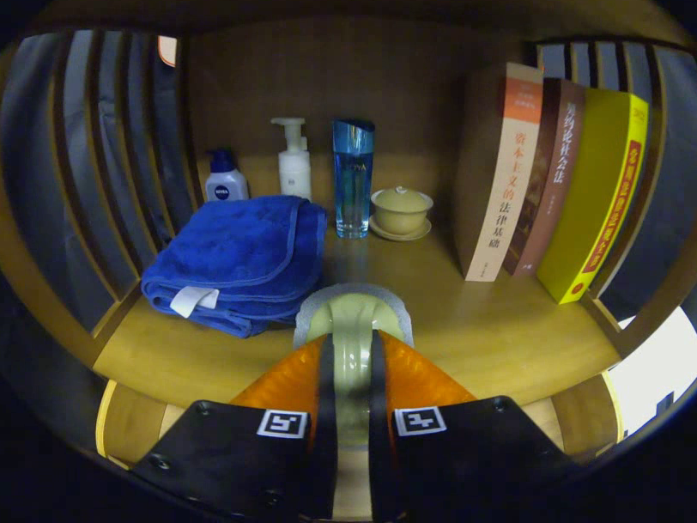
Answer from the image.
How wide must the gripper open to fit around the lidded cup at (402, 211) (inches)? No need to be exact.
About 3 inches.

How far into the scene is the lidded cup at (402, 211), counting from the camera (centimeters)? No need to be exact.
About 37 centimeters.

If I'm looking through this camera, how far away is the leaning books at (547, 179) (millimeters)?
About 251 millimeters.

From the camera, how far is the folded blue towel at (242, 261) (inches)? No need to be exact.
About 10 inches.

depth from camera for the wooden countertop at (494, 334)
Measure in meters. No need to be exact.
About 0.24 meters.

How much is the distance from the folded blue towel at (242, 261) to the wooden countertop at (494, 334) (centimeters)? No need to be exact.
About 27 centimeters.

